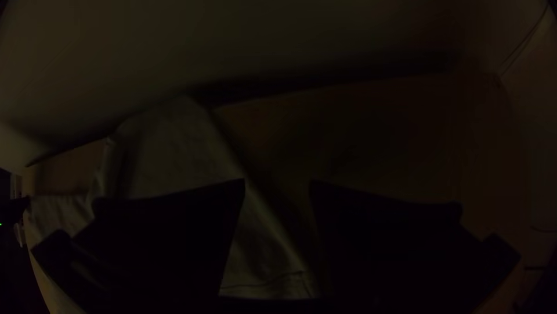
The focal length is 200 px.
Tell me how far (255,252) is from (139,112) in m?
0.165

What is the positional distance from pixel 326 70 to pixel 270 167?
0.094 metres

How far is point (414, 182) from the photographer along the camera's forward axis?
10.7 centimetres

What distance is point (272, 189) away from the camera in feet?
0.387

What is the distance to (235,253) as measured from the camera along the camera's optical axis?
0.105 meters

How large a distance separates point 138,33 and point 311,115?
0.129 m

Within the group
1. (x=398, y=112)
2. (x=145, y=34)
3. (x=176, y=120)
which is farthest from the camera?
(x=176, y=120)

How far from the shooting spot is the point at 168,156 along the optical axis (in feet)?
0.444

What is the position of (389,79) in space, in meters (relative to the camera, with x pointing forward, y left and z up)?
(0.134, -0.087, 0.041)

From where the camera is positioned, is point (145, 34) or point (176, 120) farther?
point (176, 120)

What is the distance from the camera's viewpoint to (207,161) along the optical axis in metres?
0.129

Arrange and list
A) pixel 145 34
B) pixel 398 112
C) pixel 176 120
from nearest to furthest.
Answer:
1. pixel 145 34
2. pixel 398 112
3. pixel 176 120

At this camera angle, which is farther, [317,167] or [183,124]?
[183,124]

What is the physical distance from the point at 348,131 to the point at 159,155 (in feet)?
0.459

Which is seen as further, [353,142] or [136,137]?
[136,137]

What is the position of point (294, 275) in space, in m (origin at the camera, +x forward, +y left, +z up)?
(0.097, -0.010, -0.086)

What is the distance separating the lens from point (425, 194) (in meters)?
0.104

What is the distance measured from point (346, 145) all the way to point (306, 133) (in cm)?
2.7

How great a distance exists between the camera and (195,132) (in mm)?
138

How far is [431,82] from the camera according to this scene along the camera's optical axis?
0.129 meters

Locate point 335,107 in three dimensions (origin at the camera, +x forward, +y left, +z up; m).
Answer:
(0.130, -0.039, 0.017)

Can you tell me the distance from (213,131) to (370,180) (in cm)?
11.0

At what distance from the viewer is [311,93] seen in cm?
13.7
